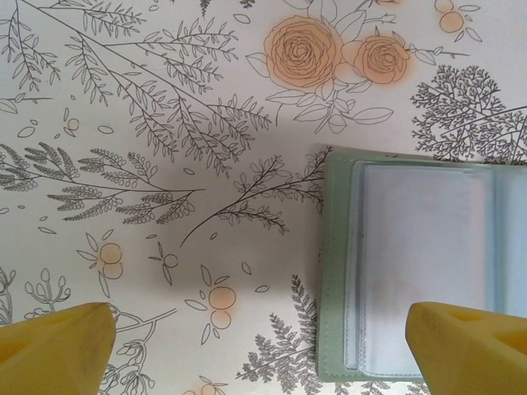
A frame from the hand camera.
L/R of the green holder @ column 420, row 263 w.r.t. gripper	Right
